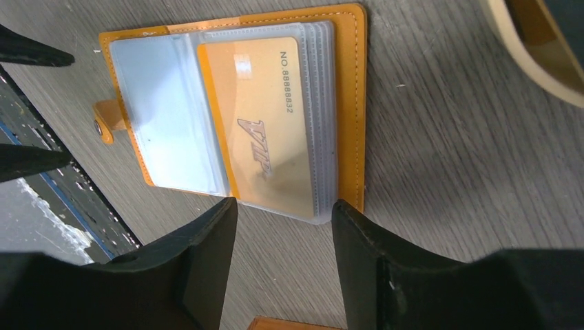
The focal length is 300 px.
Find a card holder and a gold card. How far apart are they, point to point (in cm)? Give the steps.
Card holder: at (236, 120), depth ≈ 14.3 cm
Gold card: at (250, 68), depth ≈ 12.6 cm
Gap across the image ≈ 2.1 cm
Depth gap = 14.3 − 12.6 = 1.7 cm
Total distance = √(gap across the image² + depth gap²) = √(2.1² + 1.7²) = 2.7 cm
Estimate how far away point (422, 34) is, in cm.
10.9
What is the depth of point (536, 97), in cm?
10.4
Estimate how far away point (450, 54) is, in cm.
10.9
